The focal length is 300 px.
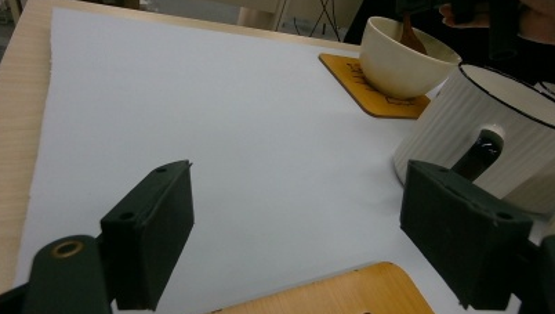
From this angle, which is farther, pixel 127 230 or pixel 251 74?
pixel 251 74

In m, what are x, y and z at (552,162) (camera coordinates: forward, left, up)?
(0.249, -0.227, -0.005)

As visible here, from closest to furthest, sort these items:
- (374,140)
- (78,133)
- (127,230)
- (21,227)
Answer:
(127,230) → (21,227) → (78,133) → (374,140)

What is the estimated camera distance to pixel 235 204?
0.19 metres

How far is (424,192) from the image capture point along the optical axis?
0.294ft

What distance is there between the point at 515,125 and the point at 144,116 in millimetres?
248

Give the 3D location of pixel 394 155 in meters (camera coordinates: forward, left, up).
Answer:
(0.270, -0.105, 0.001)

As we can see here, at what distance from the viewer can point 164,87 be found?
255mm

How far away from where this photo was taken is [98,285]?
0.166 feet

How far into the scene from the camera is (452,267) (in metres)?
0.08

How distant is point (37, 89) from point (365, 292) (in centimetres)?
27.9

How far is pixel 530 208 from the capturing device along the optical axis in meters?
0.28

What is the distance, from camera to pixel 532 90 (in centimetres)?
23.9

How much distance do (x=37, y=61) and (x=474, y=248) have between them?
13.22 inches

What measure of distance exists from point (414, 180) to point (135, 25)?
33.6 cm

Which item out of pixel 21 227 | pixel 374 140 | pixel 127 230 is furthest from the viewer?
pixel 374 140

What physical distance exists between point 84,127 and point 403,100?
350 mm

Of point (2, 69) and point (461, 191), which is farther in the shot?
point (2, 69)

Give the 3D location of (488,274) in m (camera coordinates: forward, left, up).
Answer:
(0.070, -0.049, -0.027)

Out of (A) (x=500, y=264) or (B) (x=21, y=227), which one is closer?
(A) (x=500, y=264)

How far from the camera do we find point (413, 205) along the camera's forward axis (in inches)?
3.77

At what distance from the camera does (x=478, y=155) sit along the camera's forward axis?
169 millimetres

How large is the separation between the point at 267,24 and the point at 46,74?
1688 millimetres
